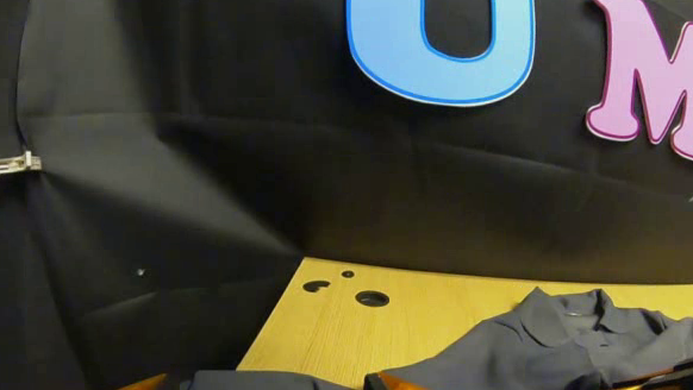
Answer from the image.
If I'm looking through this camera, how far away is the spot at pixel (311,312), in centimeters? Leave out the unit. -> 54.4
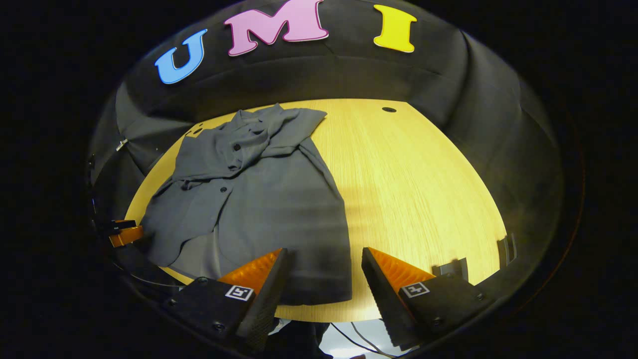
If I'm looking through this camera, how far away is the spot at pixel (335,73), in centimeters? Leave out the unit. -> 46.0
